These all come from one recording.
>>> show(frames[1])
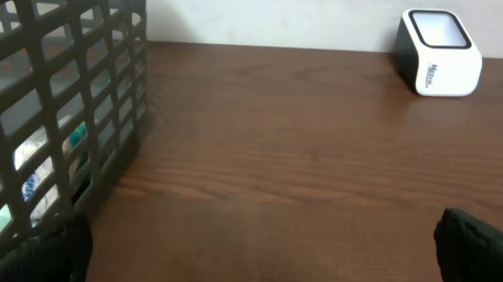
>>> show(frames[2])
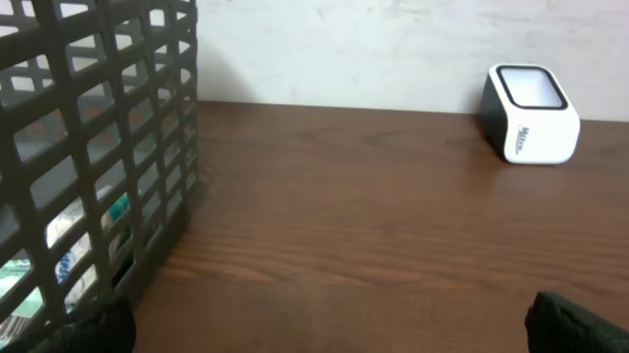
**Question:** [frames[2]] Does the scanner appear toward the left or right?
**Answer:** right

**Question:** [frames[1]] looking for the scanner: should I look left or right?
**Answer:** right

